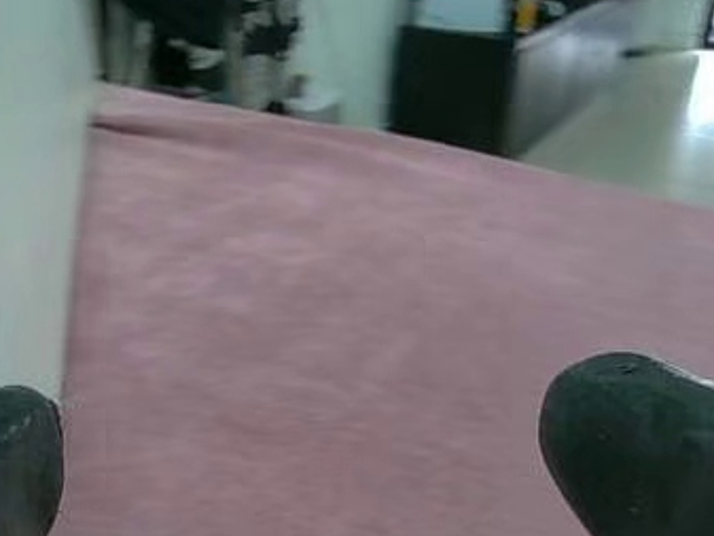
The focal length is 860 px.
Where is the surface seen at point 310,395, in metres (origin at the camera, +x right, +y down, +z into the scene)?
(-0.018, 0.048, 0.324)

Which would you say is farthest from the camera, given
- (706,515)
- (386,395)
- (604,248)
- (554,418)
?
(604,248)

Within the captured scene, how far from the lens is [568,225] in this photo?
474 millimetres

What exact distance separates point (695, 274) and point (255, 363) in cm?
22.6

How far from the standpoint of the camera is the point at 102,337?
34.5 centimetres

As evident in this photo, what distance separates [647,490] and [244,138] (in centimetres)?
49.1

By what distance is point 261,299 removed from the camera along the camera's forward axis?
38.6 centimetres

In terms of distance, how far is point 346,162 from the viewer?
1.752ft

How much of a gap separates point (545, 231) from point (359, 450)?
211mm

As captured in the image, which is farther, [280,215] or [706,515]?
[280,215]

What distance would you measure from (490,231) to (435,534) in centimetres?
22.7

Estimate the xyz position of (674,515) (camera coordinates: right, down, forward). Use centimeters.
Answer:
(2.9, 2.3, 8.1)

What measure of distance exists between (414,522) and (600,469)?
18.1cm

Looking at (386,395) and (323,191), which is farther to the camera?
(323,191)

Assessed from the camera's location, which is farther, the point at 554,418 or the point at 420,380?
the point at 420,380

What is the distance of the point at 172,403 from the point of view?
12.17 inches

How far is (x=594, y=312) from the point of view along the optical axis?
0.398 m

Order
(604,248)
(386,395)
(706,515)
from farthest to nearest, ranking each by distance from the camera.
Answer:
(604,248)
(386,395)
(706,515)

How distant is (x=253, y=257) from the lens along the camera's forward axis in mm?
420

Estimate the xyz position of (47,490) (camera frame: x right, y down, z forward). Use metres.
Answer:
(-0.036, 0.026, 0.094)

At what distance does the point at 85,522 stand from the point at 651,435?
205mm

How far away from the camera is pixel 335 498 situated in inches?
10.71

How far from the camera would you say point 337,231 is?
1.482 ft
